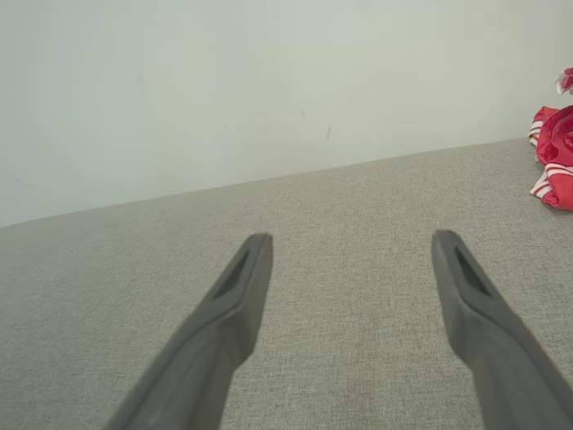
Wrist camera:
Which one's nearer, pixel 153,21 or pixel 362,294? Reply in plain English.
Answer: Pixel 362,294 is in front.
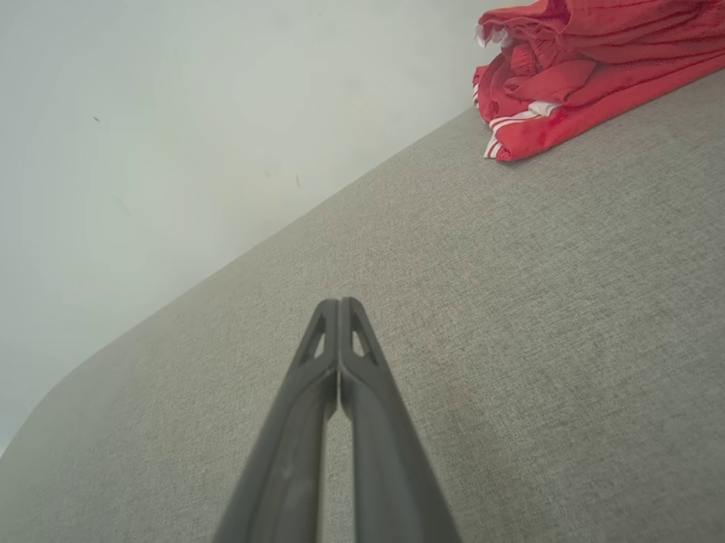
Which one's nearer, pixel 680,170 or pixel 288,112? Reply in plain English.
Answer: Pixel 680,170 is in front.
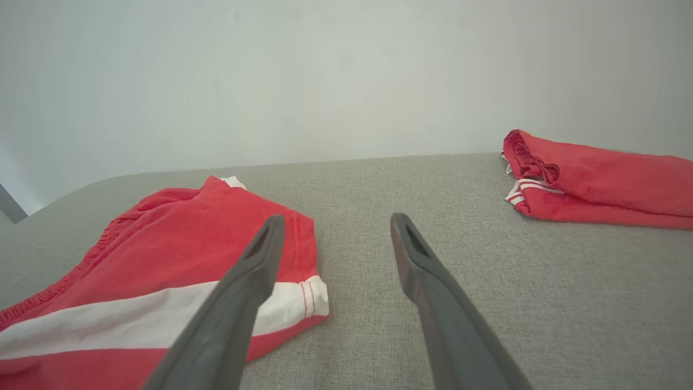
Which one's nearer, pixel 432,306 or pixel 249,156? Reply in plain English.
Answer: Pixel 432,306 is in front.
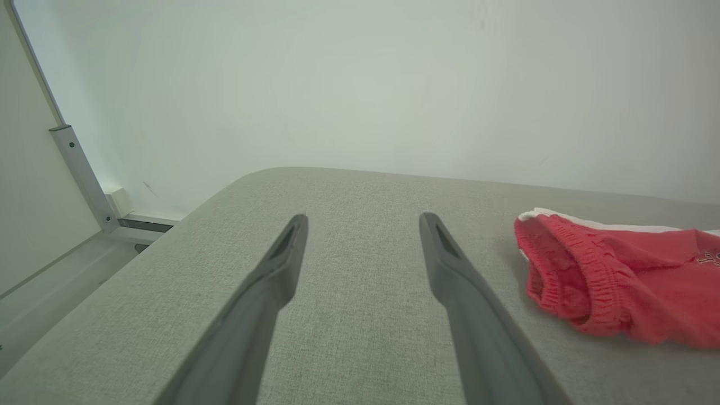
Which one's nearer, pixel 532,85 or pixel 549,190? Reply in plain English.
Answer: Pixel 549,190 is in front.
